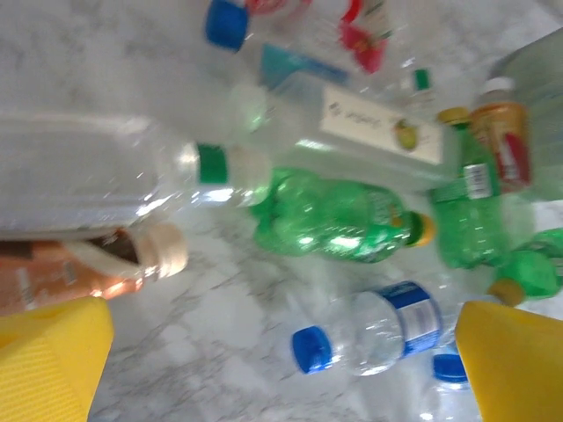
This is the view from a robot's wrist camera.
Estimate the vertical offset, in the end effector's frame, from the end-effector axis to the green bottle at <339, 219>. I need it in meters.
down 0.048
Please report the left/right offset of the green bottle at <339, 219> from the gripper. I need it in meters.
right 0.036
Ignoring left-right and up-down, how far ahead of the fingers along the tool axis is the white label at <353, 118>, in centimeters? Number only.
17.8
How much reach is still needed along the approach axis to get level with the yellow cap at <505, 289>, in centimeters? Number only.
20.8
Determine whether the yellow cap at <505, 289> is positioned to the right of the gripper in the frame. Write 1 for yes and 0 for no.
1
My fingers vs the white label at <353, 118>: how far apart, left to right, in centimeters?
right 4.8
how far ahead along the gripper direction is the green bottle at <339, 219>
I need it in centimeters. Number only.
13.3
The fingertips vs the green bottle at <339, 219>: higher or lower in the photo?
lower
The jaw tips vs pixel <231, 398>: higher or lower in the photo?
higher
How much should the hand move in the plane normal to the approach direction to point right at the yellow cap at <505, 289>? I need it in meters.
right 0.233, then down 0.178
